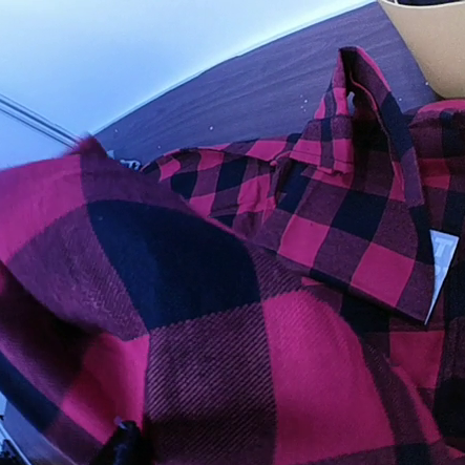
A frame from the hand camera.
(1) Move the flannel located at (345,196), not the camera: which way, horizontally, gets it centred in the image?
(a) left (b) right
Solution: (a) left
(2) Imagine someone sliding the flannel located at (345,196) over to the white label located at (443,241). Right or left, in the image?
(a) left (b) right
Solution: (b) right
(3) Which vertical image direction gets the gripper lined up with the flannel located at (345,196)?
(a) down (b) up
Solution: (b) up
